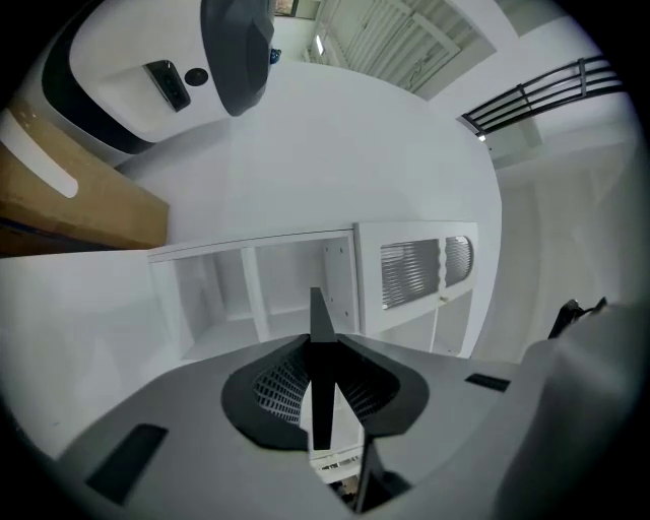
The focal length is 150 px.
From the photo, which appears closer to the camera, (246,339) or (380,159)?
(246,339)

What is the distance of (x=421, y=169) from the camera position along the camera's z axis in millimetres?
723

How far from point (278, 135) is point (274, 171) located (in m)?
0.178

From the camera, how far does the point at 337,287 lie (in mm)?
469

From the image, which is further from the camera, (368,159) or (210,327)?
(368,159)

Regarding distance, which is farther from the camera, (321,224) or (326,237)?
(321,224)

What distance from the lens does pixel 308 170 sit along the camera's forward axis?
22.27 inches

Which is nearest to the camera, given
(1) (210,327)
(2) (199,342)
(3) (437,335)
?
(2) (199,342)

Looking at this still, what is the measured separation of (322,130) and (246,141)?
337 millimetres

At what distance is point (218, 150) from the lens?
46.5 cm

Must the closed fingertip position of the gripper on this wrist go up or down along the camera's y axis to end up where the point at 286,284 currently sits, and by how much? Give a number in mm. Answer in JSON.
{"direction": "down", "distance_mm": 40}

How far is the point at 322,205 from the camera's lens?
0.583 m

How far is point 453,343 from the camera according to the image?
0.623 meters

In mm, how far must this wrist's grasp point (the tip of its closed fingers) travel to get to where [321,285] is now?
482

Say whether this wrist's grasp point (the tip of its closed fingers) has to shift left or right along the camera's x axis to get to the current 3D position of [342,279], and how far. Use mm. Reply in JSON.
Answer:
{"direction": "right", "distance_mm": 45}

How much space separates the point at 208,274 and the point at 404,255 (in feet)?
2.117

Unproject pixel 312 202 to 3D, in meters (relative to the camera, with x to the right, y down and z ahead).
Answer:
(-0.044, -0.223, 0.573)

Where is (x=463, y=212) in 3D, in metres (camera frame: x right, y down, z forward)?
(0.983, -0.333, 0.832)

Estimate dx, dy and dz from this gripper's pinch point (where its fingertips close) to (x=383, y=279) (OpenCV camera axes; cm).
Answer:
(14.9, -0.1, 27.8)

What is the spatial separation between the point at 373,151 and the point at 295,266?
0.660 meters

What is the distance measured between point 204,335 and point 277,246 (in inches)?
15.18

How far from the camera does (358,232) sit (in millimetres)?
345

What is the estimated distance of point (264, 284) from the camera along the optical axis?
535mm

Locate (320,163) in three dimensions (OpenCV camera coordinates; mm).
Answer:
(-14, -405, 577)

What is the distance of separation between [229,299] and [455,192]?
1.426m

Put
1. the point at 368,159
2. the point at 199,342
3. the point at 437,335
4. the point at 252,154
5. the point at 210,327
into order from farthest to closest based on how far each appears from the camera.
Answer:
1. the point at 437,335
2. the point at 368,159
3. the point at 252,154
4. the point at 210,327
5. the point at 199,342

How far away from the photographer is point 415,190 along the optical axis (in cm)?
70.7
